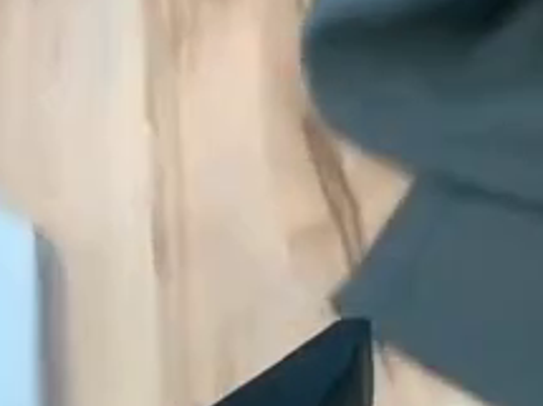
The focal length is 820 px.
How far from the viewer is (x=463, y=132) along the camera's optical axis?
26.2cm

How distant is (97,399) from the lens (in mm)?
272

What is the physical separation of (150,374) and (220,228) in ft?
0.173

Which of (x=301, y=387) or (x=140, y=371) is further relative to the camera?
(x=140, y=371)

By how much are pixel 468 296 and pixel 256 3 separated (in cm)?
15.5

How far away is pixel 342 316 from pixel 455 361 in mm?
39

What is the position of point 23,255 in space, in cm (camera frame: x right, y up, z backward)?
(-8.0, -1.8, -29.7)

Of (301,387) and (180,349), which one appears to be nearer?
(301,387)

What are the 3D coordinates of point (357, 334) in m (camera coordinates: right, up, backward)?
(0.011, -0.016, -0.100)

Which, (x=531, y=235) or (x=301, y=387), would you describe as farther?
(x=531, y=235)

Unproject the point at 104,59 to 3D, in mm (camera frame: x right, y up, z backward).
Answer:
(-63, 57, -346)

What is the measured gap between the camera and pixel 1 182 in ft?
1.095

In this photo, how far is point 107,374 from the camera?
275mm

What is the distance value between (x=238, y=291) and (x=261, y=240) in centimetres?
1.8

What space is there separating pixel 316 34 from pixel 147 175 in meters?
0.079

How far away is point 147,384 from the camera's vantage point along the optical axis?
0.875ft

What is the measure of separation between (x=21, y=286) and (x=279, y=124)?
0.100 m

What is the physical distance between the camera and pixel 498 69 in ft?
0.874

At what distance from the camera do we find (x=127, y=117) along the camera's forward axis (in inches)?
12.85

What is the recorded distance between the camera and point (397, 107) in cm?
27.7

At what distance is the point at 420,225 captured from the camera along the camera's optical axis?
0.255 meters
